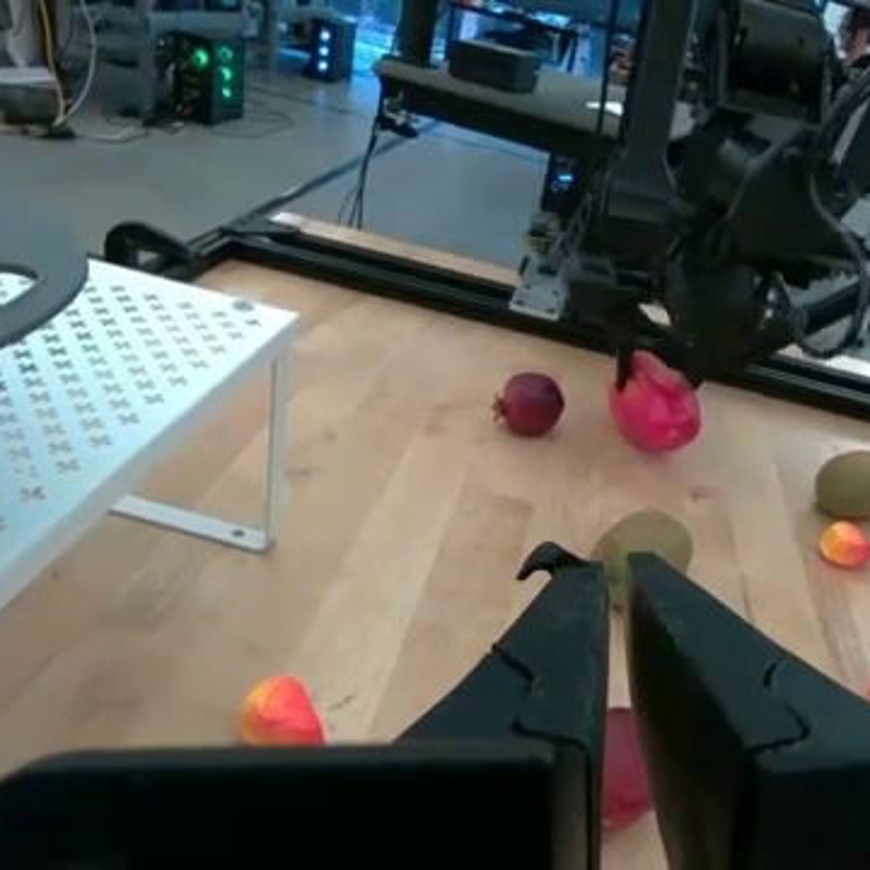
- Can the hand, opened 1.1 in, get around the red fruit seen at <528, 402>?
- no
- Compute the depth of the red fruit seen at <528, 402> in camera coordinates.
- ~58.2 cm
